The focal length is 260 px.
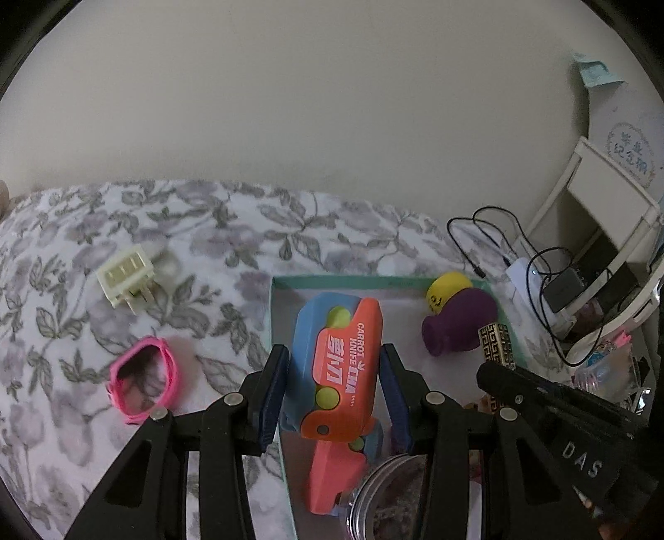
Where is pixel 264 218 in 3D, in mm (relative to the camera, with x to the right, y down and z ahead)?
(-72, -74, 266)

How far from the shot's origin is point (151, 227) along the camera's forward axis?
0.724 feet

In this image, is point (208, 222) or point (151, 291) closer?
point (151, 291)

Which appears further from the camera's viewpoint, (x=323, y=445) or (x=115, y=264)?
(x=115, y=264)

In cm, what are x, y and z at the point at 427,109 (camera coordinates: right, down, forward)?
(13.0, -23.9, 26.8)

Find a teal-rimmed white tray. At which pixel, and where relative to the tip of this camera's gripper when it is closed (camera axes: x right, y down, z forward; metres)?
[332, 281], offset (0.001, -0.038, 0.069)

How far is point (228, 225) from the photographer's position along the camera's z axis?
0.805 feet

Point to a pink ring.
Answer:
[143, 381]

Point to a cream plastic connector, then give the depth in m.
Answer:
[126, 280], 0.153 m

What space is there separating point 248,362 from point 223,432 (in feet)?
0.365

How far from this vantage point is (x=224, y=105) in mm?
246

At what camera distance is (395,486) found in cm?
9.3

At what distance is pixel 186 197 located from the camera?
0.262 meters

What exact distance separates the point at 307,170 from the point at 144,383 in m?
0.317

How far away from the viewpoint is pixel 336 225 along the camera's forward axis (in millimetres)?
285

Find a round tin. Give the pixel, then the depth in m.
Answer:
[390, 502], 0.087 m

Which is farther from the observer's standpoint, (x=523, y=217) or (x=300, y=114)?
(x=523, y=217)

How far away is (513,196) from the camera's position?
0.368 m

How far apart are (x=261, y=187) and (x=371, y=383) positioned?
0.280m

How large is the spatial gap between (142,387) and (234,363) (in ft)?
0.240

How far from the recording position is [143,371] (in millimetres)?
138
